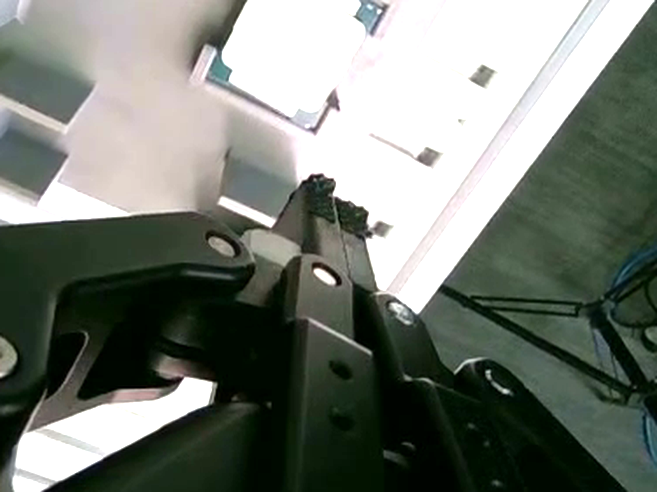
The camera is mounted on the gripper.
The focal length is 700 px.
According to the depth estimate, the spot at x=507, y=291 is 1.4m from the camera.
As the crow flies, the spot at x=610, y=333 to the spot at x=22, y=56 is 1.1m.
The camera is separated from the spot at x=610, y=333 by 1.2m.
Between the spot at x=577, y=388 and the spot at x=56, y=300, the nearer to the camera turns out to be the spot at x=56, y=300.
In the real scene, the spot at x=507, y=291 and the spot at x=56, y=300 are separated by 1.4m, point to point.
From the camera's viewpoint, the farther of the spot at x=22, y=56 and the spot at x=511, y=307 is the spot at x=511, y=307.
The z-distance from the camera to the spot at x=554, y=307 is 1.3m.
